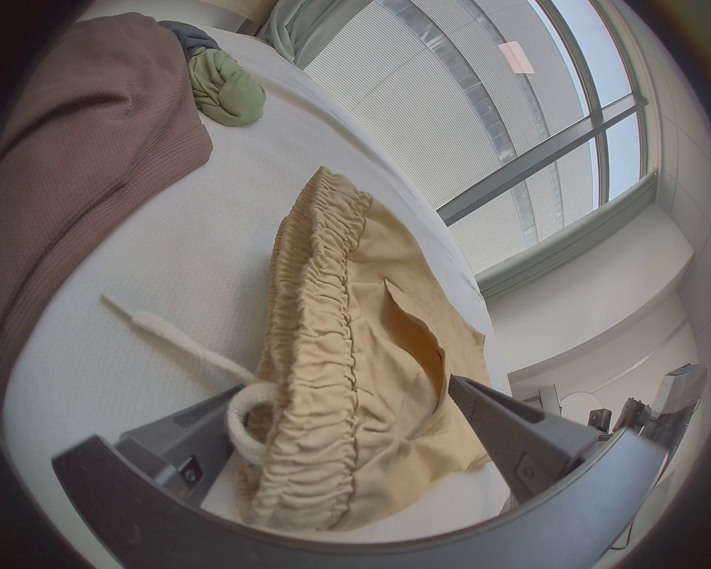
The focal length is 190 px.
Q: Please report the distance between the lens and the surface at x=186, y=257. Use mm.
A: 78 millimetres
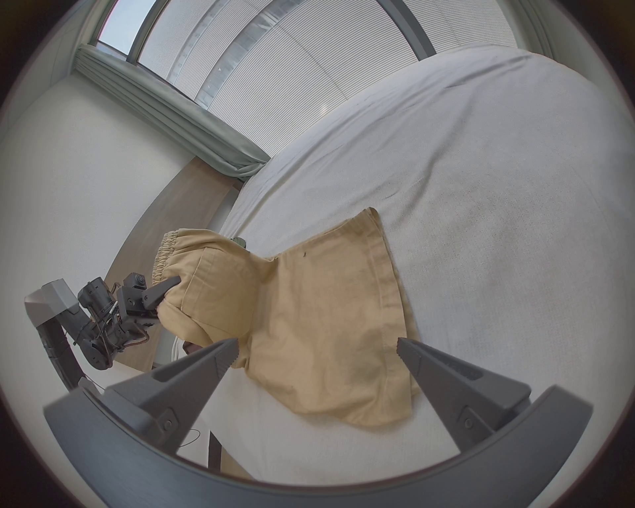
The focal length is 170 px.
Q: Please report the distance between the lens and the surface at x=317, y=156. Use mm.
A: 515 millimetres
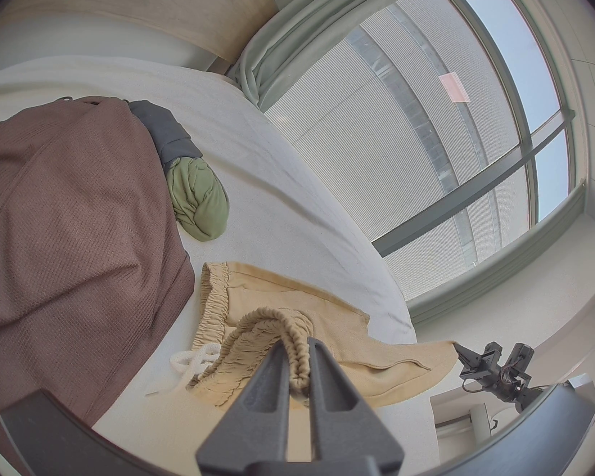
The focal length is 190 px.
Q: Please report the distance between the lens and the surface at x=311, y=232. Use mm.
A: 542 millimetres
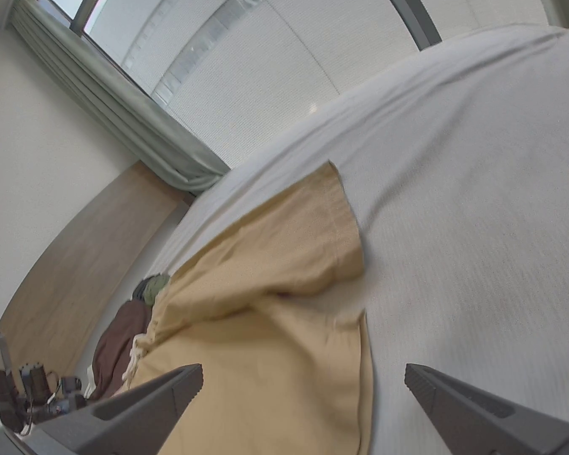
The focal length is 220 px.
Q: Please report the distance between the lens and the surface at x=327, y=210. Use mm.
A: 263 millimetres
